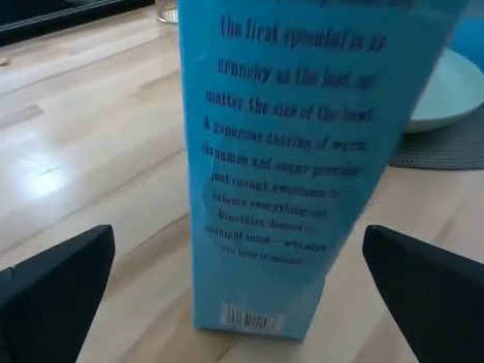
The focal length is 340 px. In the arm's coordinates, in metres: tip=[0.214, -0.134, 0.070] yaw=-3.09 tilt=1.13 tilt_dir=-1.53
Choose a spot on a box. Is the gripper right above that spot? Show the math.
Box: at (291, 168)
Where the gripper would land: (241, 238)
Gap right in the picture ≈ 0.010 m
Gap up in the picture ≈ 0.000 m
Picture right, in the arm's axes = (cos(yaw), sin(yaw)) = (cos(-3.09), sin(-3.09)) = (-0.999, -0.052)
Picture up, in the arm's axes = (-sin(yaw), cos(yaw)) = (0.052, -0.999)
Move = gap right * picture right + gap up * picture up = 0.010 * (-0.999, -0.052) + 0.000 * (0.052, -0.999) = (-0.010, -0.001) m
Target = tip + move = (0.214, -0.134) + (-0.010, -0.001) = (0.204, -0.135) m
Length of the move = sqrt((-0.010)^2 + (-0.001)^2) = 0.010 m
Lined up (within 0.02 m)? 0.010 < 0.02, so yes
